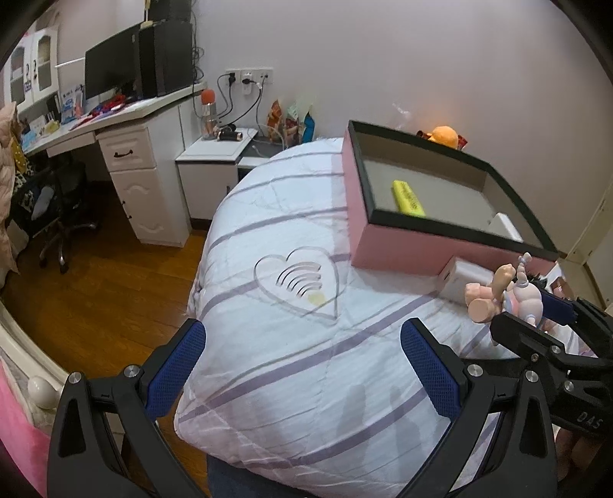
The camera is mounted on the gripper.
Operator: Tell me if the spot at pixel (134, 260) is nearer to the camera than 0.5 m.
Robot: no
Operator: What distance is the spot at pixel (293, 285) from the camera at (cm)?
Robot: 17.6 cm
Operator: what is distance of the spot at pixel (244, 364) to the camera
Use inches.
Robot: 5.3 in
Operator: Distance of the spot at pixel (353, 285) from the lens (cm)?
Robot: 18.1 cm
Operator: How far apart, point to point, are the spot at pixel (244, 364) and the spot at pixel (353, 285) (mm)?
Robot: 101 mm
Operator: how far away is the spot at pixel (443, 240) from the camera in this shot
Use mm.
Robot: 167 mm
